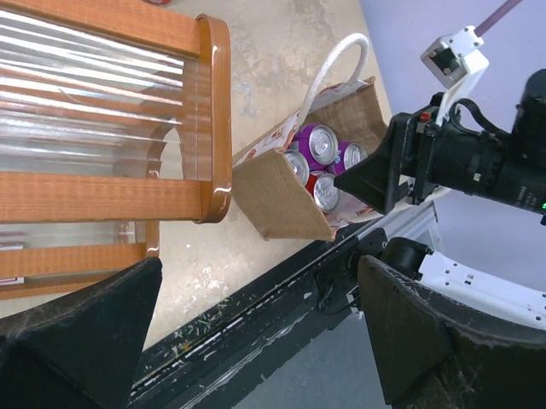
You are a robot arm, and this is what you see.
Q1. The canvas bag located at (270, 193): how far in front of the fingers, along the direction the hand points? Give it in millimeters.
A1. Around 223 mm forward.

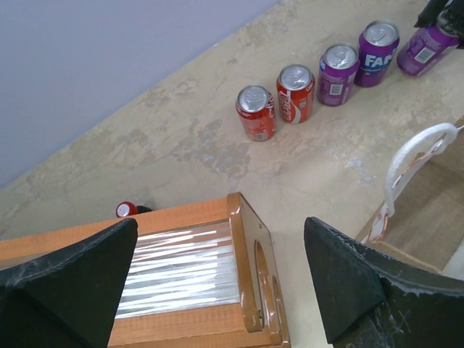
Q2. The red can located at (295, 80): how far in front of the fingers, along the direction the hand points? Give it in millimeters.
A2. Around 348 mm forward.

